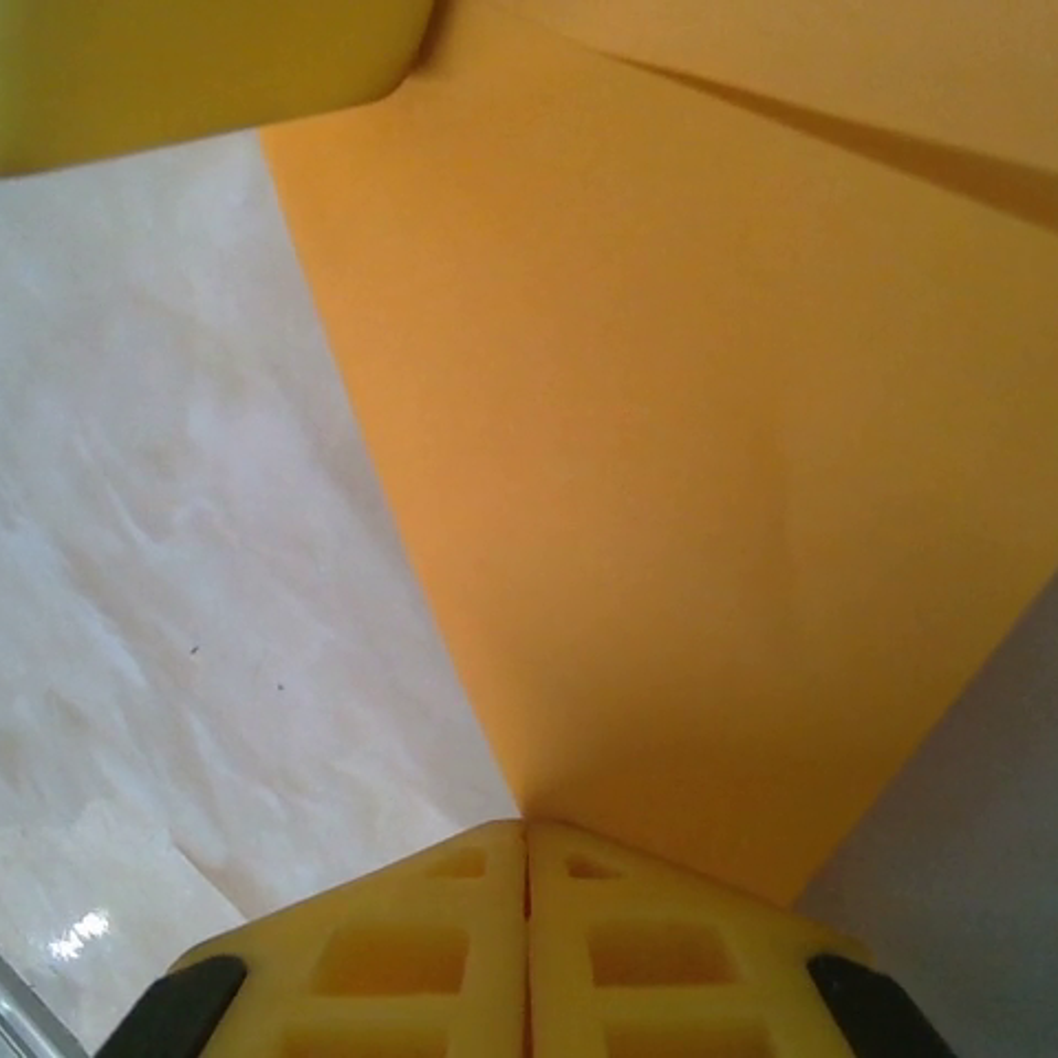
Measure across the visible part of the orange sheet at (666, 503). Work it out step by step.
Real span: about 6.6 cm
Edge pixels: (569, 821), (784, 124)
Span in pixels = sqrt((784 - 569)^2 + (821 - 124)^2) = 729 px
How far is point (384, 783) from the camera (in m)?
0.106
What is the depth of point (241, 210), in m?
0.092
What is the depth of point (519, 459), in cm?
8.1
